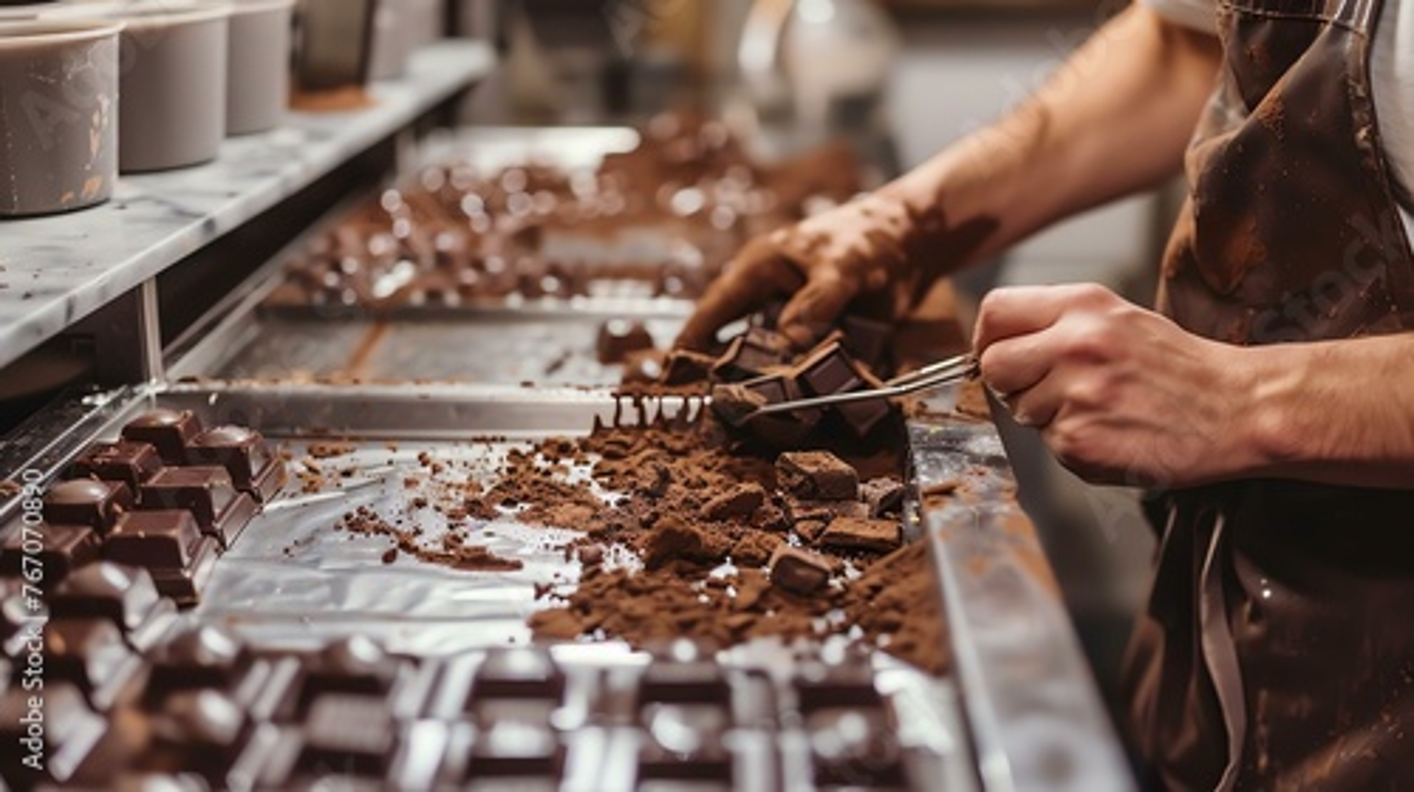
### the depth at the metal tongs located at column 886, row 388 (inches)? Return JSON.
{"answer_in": 32.7}

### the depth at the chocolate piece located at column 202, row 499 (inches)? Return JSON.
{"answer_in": 29.8}

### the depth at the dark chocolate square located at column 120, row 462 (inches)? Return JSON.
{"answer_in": 30.2}

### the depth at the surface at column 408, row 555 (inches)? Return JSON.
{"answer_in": 29.9}

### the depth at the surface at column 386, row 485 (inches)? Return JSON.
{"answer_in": 32.5}

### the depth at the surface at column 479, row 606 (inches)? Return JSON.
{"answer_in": 28.6}

